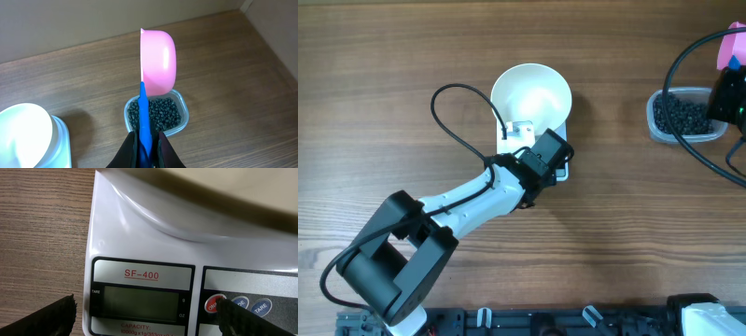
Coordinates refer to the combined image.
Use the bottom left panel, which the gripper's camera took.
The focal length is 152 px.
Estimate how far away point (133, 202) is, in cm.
9.9
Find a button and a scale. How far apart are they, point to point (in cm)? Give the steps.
Button: at (212, 304), depth: about 9.9 cm
Scale: at (139, 242), depth: about 10.0 cm
Gap across the image: about 6.4 cm
Depth gap = 10.0 - 9.9 = 0.1 cm
Distance = sqrt(gap across the image^2 + depth gap^2) = sqrt(6.4^2 + 0.1^2) = 6.4 cm
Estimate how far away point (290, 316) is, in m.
0.10
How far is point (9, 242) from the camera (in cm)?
12.8
